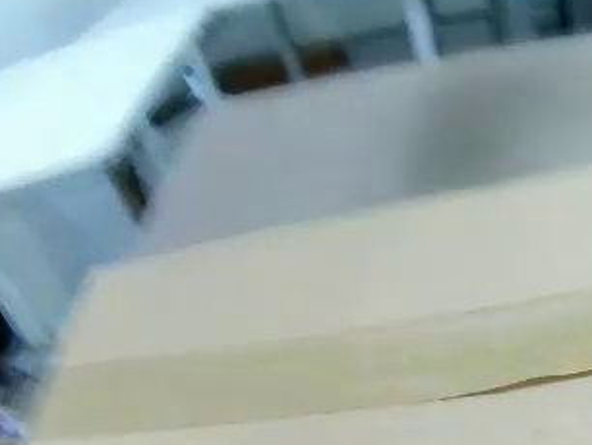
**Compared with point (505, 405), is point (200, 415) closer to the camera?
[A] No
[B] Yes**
[A]

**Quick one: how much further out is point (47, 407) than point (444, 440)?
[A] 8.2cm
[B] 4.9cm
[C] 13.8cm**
[A]

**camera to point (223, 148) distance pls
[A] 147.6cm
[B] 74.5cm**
[B]

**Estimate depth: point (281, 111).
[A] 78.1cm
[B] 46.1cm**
[A]

